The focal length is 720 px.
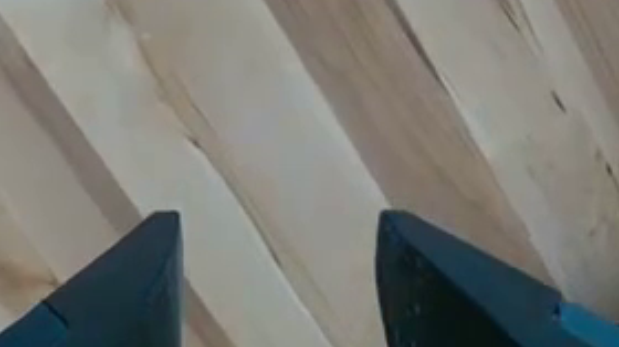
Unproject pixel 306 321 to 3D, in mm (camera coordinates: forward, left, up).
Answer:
(317, 3, -63)

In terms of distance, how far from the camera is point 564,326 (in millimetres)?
74

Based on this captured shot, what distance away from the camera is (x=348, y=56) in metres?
0.288

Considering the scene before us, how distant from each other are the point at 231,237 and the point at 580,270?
0.156 metres

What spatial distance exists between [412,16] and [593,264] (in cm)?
14.0

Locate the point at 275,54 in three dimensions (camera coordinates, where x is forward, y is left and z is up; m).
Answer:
(0.282, 0.014, 0.048)

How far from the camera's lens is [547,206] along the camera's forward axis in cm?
32.3

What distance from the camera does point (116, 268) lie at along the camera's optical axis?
0.082 meters

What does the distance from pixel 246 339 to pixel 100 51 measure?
0.138 metres

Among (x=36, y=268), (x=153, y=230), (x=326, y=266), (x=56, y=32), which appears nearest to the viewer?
(x=153, y=230)

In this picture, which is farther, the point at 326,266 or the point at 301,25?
the point at 326,266

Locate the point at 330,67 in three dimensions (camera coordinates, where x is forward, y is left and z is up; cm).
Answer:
(28.8, -0.8, 4.3)

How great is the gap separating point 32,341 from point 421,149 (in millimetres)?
252

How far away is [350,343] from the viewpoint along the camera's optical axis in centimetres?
32.4

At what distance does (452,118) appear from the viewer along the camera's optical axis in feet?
0.996

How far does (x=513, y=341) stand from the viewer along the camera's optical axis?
0.232ft

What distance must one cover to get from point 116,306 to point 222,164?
0.720 feet

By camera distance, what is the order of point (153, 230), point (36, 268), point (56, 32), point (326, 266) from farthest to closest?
point (326, 266) → point (36, 268) → point (56, 32) → point (153, 230)

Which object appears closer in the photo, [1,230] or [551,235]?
[1,230]

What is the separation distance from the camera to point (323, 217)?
0.305 m

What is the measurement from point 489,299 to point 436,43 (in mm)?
226

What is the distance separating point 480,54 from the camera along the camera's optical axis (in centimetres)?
29.8

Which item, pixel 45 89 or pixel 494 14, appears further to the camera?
pixel 494 14
